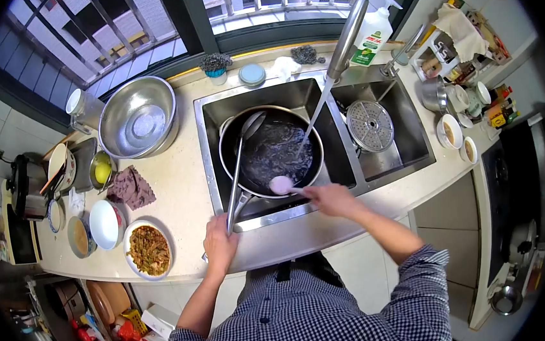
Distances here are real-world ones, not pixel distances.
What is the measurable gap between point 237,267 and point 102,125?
545 mm

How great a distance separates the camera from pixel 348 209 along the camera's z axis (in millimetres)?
341

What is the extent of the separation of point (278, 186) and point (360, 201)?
255 mm

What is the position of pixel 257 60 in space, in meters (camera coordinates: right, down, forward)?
(-0.043, -0.342, 0.549)

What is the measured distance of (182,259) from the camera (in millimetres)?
460

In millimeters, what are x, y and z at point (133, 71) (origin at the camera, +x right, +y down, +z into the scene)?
(-540, -383, 555)

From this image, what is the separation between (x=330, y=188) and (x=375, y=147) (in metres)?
0.366

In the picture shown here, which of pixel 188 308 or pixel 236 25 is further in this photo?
pixel 236 25

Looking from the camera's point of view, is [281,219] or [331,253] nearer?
[281,219]

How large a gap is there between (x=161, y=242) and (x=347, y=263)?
1.215 meters

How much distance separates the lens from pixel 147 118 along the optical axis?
483mm

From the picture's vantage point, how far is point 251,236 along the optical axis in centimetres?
48.8

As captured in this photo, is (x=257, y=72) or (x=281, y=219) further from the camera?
(x=257, y=72)

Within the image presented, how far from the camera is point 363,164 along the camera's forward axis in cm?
73.7

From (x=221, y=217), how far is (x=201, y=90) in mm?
390

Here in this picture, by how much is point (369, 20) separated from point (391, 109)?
40.9 cm

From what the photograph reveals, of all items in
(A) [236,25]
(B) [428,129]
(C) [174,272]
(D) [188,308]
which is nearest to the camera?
(D) [188,308]

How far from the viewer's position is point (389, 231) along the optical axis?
0.996 feet

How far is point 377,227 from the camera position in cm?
31.1

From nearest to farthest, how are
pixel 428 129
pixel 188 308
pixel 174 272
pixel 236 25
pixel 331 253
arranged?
pixel 188 308
pixel 174 272
pixel 428 129
pixel 236 25
pixel 331 253

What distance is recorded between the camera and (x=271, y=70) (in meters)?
0.560

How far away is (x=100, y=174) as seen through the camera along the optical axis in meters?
0.453

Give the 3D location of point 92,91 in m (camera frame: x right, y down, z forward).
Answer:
(-0.793, -0.347, 0.547)
